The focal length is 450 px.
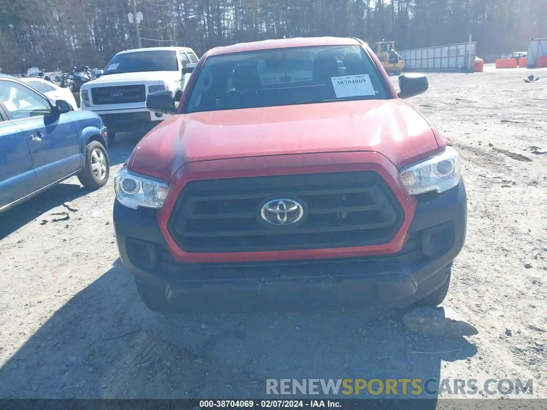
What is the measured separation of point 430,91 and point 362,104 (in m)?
17.0

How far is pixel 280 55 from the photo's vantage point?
4.21m

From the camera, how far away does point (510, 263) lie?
12.6ft

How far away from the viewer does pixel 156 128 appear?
3373 mm

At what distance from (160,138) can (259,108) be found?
0.94 meters

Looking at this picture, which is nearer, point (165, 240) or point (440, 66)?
point (165, 240)

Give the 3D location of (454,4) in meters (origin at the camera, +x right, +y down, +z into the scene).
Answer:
(28.27, -31.29, 70.12)

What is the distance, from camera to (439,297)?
9.99 ft

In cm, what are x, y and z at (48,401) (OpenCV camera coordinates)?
(-129, 112, 256)

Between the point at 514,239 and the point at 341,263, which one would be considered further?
the point at 514,239

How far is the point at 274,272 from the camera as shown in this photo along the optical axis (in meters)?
2.44

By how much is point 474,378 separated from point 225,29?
61611 mm

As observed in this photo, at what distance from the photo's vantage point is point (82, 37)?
4828 centimetres

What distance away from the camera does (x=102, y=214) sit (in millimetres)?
5578

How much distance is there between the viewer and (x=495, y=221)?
187 inches

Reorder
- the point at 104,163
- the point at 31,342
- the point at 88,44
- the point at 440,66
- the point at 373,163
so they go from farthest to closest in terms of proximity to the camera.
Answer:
the point at 88,44 → the point at 440,66 → the point at 104,163 → the point at 31,342 → the point at 373,163

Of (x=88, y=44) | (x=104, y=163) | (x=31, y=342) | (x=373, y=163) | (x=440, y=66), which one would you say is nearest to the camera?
(x=373, y=163)

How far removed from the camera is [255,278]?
242cm

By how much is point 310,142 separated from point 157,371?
167 centimetres

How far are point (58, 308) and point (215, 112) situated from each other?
1985mm

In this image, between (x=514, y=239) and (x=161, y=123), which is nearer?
(x=161, y=123)

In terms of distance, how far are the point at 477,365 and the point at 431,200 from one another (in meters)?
1.06

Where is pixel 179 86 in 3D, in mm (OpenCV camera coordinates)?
(-2021, -2549, 9672)
